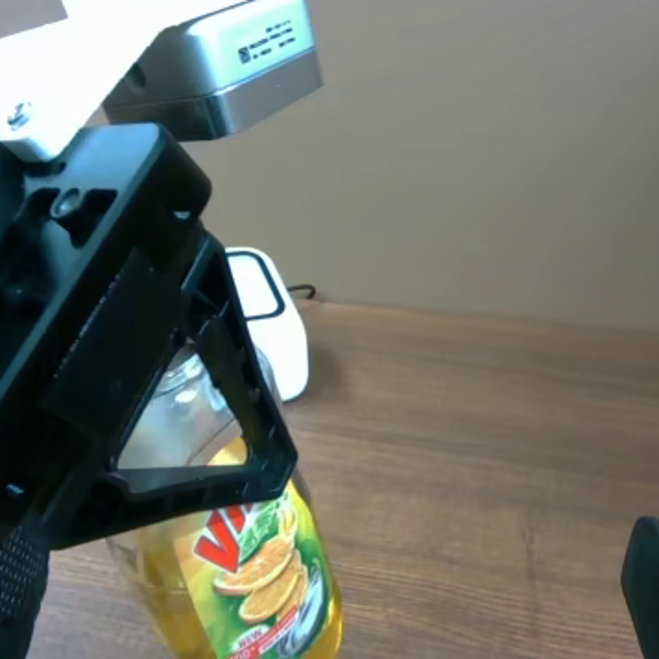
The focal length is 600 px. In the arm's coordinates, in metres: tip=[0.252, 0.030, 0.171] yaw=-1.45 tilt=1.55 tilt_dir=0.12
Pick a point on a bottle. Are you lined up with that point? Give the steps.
Bottle: pixel (233, 584)
Spot straight below the gripper: below the image
Error right in the image ≈ -0.026 m
Error up in the image ≈ 0.049 m
Image right, in the arm's axes = (cos(yaw), sin(yaw)) = (cos(-1.45), sin(-1.45)) = (0.121, -0.993)
Image up, in the arm's axes = (-sin(yaw), cos(yaw)) = (0.993, 0.121)
Move = error right · image right + error up · image up = -0.026 · (0.121, -0.993) + 0.049 · (0.993, 0.121) = (0.046, 0.032) m
New position = tip + move = (0.252, 0.030) + (0.046, 0.032) = (0.298, 0.062) m
Distance to move = √(0.046² + 0.032²) = 0.056 m
Lined up (within 0.02 m)? 0.056 ≥ 0.02, so no
